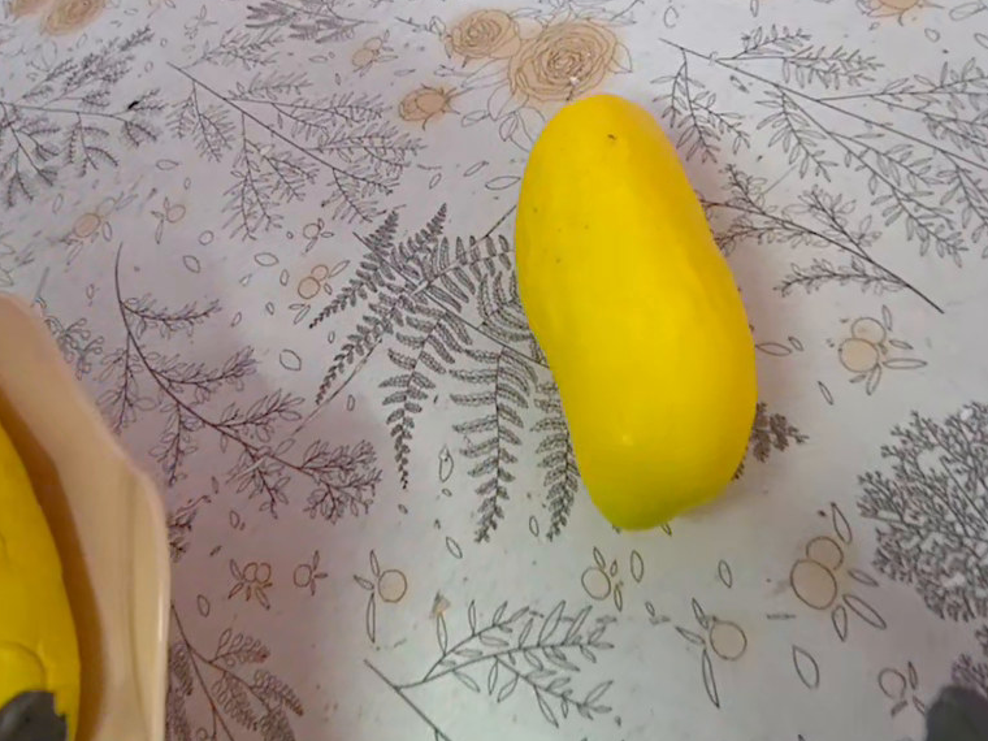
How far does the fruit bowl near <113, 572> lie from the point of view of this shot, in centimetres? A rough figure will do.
Approximately 20 cm.
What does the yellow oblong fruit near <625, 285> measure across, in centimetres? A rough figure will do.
Approximately 5 cm.
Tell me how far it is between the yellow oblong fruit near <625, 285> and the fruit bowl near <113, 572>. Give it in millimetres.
Approximately 134 mm.
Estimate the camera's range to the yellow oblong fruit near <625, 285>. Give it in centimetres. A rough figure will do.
Approximately 21 cm.
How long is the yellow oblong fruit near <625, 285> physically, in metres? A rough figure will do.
Approximately 0.11 m.
